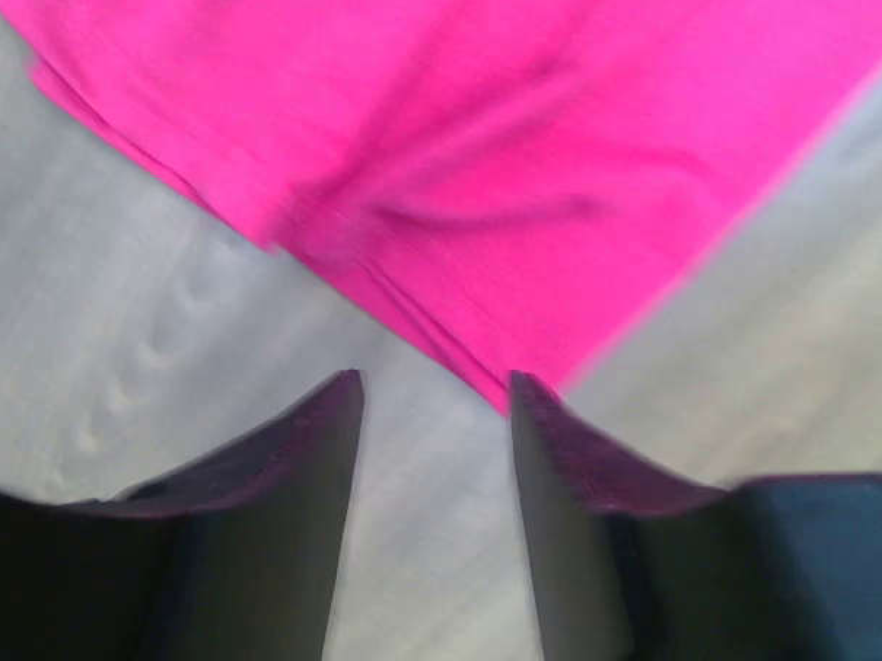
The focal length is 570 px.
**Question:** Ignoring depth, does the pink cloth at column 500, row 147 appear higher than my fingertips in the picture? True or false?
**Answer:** true

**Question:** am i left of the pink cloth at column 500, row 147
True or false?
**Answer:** true

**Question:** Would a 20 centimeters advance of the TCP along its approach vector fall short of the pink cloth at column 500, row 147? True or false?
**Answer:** false

